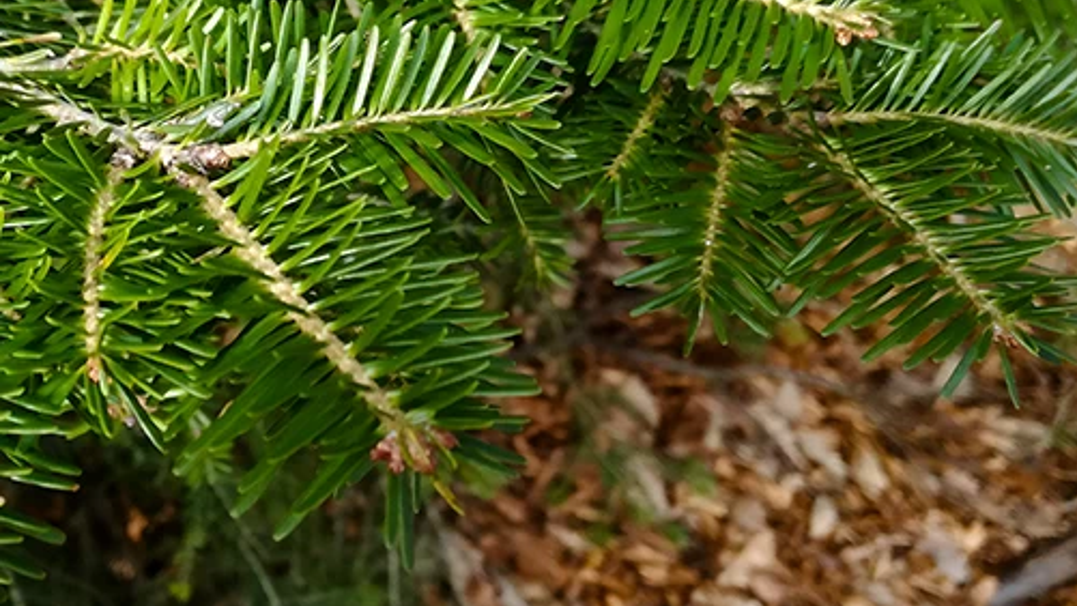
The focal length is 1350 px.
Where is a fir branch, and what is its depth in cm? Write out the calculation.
Location: (308, 319)
Edge pixels: (179, 168), (428, 469)
Size in the image = sqrt((428 - 179)^2 + (469 - 168)^2) = 391 px
True size ≈ 8.5 cm
Distance from the camera = focal length * true size / size in the image = 1350 * 8.5 / 391 = 29.3 cm
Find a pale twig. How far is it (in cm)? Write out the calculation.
Location: (97, 271)
Edge pixels: (89, 377), (110, 164)
Size in the image = sqrt((110 - 89)^2 + (377 - 164)^2) = 214 px
True size ≈ 4.7 cm
Distance from the camera = focal length * true size / size in the image = 1350 * 4.7 / 214 = 29.6 cm
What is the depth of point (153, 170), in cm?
31.2
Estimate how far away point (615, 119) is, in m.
0.350
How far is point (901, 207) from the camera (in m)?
0.334
